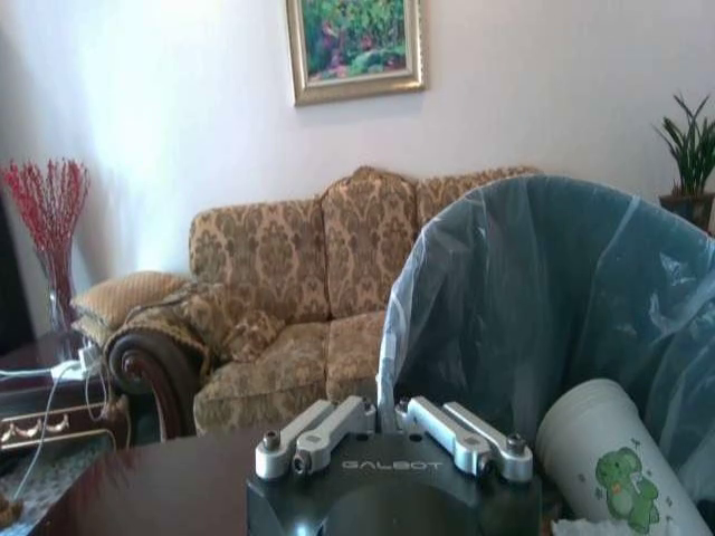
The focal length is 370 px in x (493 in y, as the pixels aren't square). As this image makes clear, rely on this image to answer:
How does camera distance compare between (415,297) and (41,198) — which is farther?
(41,198)

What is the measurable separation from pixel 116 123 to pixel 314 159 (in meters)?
1.19

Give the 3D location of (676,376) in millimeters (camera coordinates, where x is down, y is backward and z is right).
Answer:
(53, -239, 209)

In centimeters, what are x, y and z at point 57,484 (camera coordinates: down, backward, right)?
(81.8, -184.7, -155.7)

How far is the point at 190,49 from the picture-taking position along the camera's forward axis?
7.019ft

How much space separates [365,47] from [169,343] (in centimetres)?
164.2

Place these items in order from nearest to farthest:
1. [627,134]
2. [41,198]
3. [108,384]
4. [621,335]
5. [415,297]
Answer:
[415,297] → [621,335] → [108,384] → [41,198] → [627,134]

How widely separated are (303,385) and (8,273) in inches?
81.53

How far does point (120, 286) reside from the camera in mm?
1921

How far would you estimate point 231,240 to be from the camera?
6.508 feet

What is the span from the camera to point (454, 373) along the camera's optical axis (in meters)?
0.24

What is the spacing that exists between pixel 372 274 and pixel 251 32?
129.3 centimetres

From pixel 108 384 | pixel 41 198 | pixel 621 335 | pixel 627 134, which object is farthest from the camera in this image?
pixel 627 134

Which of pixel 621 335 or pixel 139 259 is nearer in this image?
pixel 621 335

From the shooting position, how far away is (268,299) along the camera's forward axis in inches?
77.71

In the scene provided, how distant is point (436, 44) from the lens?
2213 mm

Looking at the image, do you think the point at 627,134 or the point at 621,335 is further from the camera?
the point at 627,134

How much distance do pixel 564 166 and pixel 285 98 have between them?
1791 mm

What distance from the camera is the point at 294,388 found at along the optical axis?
1.43 metres

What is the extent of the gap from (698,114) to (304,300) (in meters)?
2.69

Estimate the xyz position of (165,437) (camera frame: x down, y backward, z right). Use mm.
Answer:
(505, -1464, -795)

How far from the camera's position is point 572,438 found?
258mm

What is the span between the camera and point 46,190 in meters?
2.09
